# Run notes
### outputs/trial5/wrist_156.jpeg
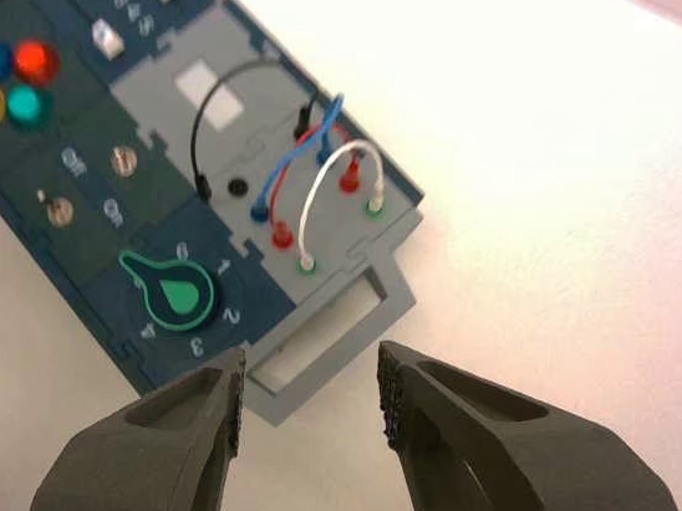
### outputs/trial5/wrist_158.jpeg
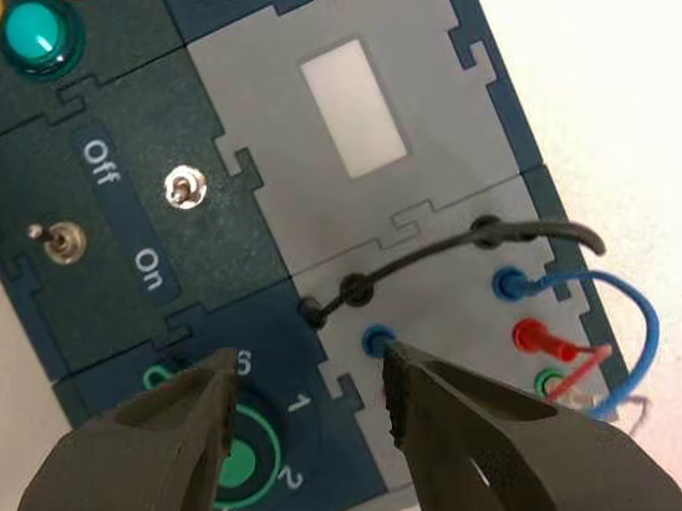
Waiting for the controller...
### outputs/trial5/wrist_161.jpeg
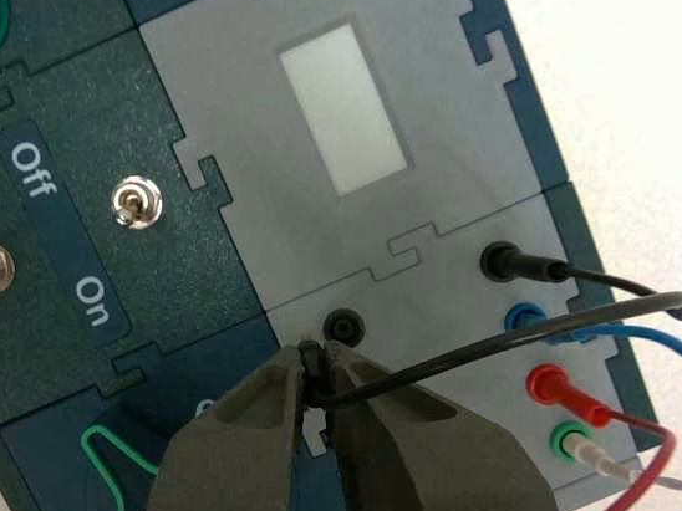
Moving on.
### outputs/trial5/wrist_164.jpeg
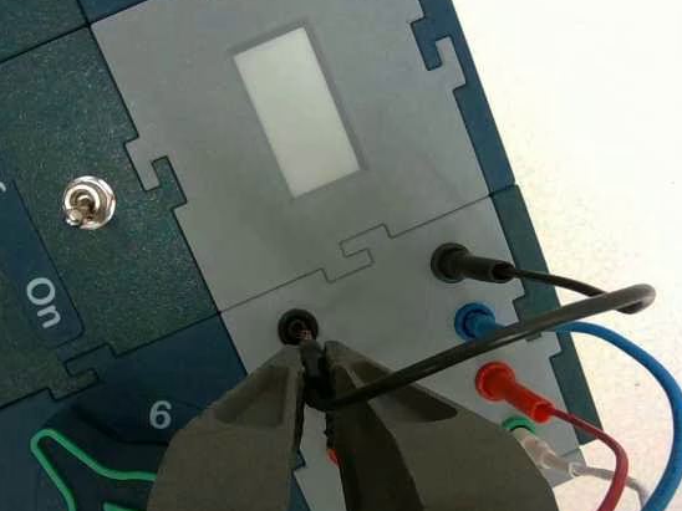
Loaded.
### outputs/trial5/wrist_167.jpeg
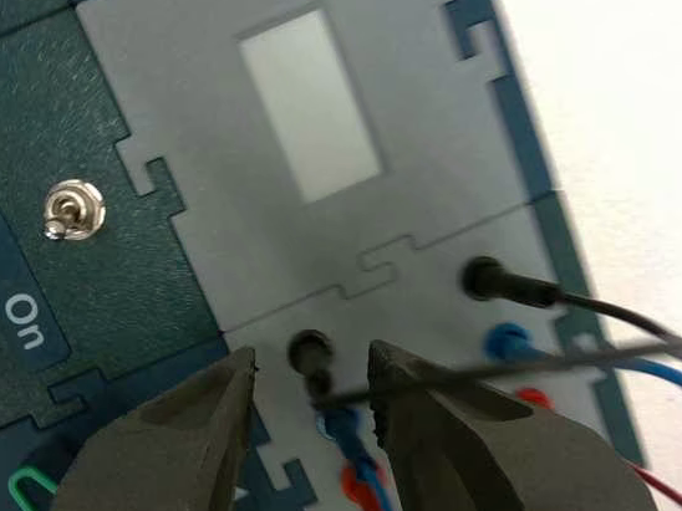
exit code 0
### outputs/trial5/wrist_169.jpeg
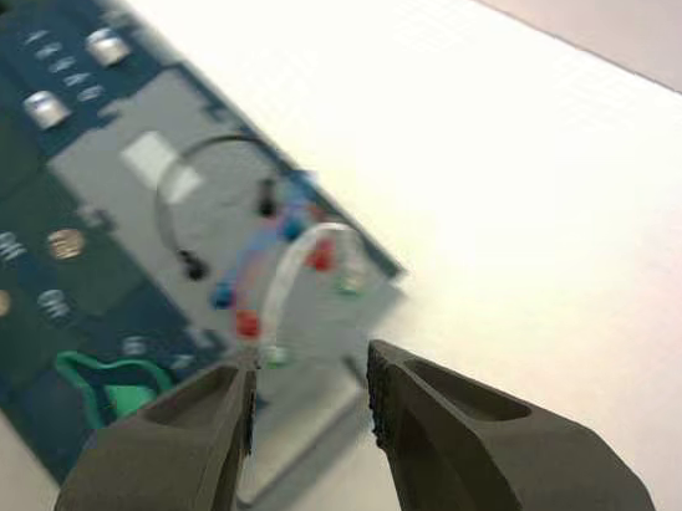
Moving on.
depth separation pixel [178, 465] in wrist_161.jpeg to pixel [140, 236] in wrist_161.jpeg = 0.10 m.
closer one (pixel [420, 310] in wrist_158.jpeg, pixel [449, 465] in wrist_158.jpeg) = Pixel [449, 465] in wrist_158.jpeg.
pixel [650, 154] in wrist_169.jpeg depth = 0.34 m.
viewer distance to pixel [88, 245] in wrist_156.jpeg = 0.33 m.
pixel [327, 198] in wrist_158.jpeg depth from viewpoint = 0.21 m.
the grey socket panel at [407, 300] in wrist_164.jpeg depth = 0.18 m.
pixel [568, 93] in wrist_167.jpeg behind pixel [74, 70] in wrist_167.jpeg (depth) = 0.03 m.
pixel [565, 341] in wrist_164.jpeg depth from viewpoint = 0.20 m.
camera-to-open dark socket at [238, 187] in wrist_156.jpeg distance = 0.34 m.
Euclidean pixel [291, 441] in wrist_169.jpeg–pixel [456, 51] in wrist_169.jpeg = 0.26 m.
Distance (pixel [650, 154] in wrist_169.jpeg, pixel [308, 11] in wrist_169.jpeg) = 0.23 m.
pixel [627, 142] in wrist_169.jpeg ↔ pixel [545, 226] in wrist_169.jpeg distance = 0.08 m.
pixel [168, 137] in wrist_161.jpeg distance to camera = 0.17 m.
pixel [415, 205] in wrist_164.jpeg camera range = 0.18 m.
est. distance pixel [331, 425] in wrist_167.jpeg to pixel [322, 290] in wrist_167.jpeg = 0.04 m.
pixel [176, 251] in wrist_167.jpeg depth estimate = 0.15 m.
